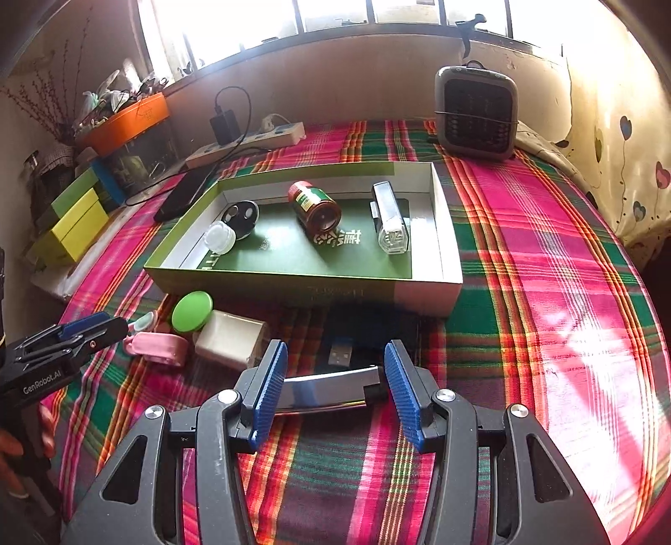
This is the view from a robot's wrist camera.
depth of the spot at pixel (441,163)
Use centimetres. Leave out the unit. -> 29
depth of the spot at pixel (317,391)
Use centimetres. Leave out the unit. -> 13
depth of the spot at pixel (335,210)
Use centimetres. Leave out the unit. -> 21
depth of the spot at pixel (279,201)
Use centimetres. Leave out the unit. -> 27
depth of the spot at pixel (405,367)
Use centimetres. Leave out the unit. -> 9
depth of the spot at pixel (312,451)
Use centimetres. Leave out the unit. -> 11
